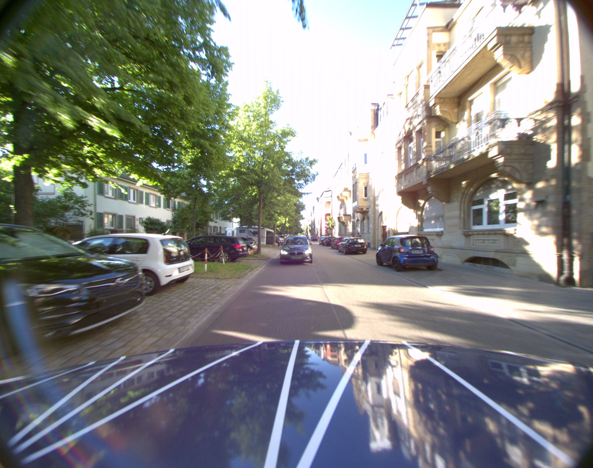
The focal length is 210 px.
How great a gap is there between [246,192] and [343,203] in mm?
22986

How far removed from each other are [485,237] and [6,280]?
1247 cm

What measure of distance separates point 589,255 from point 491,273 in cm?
250

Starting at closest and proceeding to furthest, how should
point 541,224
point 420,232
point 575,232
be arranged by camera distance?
point 575,232 → point 541,224 → point 420,232

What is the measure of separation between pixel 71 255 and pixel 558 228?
11.9m

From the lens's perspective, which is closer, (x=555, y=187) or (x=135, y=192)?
(x=555, y=187)

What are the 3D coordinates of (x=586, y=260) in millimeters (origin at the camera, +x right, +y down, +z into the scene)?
(7902, 667, 5692)

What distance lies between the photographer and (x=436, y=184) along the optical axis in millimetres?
10148

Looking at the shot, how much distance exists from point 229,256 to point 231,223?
133 ft

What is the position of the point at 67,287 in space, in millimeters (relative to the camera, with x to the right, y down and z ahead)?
(-2997, 667, 2709)

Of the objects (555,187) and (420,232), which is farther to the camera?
(420,232)

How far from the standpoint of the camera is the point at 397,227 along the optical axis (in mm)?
16953

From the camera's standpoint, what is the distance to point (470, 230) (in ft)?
30.4

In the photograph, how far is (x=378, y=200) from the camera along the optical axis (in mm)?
20052

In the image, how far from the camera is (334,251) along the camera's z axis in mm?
21987

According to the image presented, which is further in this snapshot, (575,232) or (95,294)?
(575,232)

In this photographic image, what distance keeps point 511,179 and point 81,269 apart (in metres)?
11.1

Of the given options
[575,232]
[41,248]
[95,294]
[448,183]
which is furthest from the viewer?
[448,183]

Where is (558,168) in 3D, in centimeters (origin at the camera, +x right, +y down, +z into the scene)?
(754, -194, 601)

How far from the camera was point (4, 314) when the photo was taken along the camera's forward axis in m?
2.22

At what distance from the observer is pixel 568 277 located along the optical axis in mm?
5850

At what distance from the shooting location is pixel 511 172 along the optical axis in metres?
6.58

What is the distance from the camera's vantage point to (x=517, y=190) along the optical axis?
7.17 m
